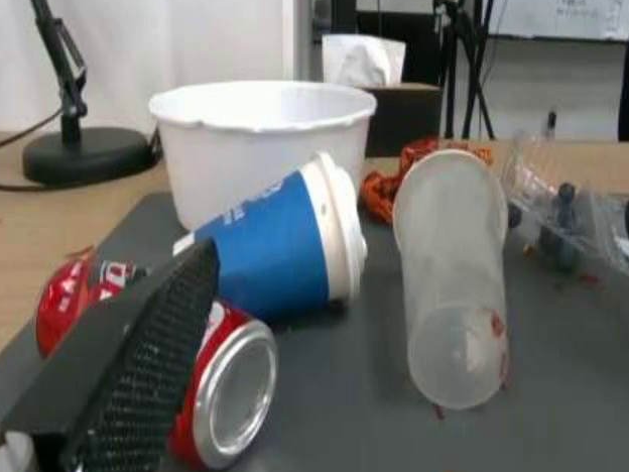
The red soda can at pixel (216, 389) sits 242 mm from the camera.
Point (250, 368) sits 258 mm from the camera.
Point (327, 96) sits 589 mm from the camera.
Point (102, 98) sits 807 mm from the camera.
